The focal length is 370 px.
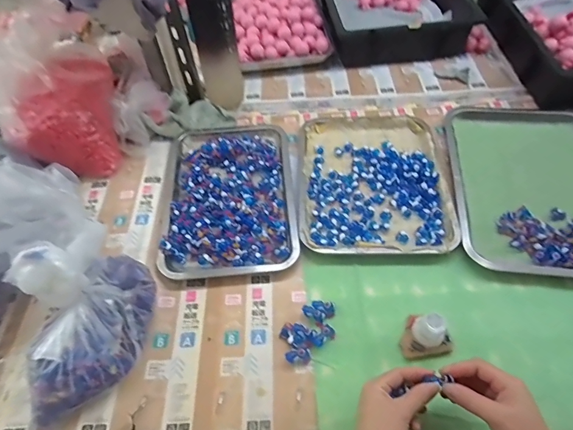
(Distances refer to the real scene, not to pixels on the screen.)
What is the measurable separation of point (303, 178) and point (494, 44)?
0.60m

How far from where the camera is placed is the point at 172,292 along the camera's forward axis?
54.6 cm

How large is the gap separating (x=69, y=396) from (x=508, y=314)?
1.838 ft

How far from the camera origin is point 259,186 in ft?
2.09

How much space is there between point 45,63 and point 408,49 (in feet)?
2.36

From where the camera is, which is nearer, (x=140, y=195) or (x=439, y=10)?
(x=140, y=195)

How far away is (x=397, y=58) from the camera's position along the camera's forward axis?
2.847ft

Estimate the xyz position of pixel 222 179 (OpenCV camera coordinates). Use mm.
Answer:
(-114, -62, 661)

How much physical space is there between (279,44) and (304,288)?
0.57 m

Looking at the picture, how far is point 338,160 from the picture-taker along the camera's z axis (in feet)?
2.24

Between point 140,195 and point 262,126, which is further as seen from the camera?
point 262,126

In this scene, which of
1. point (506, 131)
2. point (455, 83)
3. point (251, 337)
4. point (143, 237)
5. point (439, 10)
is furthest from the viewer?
point (439, 10)

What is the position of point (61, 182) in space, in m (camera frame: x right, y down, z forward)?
(-0.326, -0.047, 0.540)

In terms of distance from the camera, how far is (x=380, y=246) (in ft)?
1.83

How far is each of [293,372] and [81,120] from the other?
1.694 ft

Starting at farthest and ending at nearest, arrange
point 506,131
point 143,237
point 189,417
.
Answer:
1. point 506,131
2. point 143,237
3. point 189,417

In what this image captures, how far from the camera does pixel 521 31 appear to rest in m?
0.77

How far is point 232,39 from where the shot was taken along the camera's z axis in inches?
26.62

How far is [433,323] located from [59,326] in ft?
1.48

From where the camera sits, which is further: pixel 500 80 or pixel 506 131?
pixel 500 80

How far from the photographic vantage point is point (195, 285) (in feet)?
1.80

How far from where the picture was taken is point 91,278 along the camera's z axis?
1.546 feet

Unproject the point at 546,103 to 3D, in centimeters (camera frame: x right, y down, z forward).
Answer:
(52.2, -22.4, 74.7)
